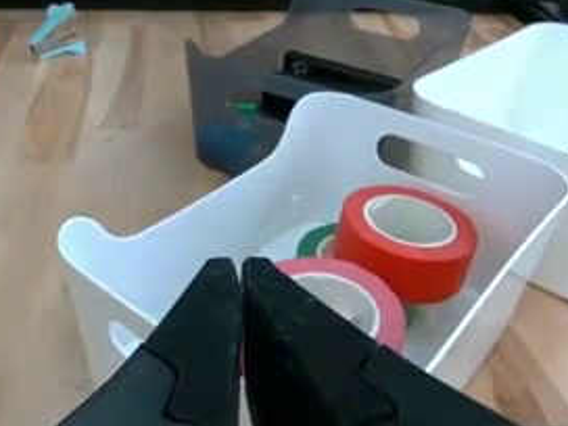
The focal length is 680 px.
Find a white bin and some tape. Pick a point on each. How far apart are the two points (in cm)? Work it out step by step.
White bin: at (241, 228), depth: about 33.4 cm
Tape: at (408, 237), depth: about 30.9 cm
Gap in the image plane: about 7.4 cm
Depth gap = 33.4 - 30.9 = 2.5 cm
Distance = sqrt(gap in the image plane^2 + depth gap^2) = sqrt(7.4^2 + 2.5^2) = 7.8 cm
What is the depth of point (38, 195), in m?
0.422
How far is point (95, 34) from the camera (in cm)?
66.6
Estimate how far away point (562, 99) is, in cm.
47.4
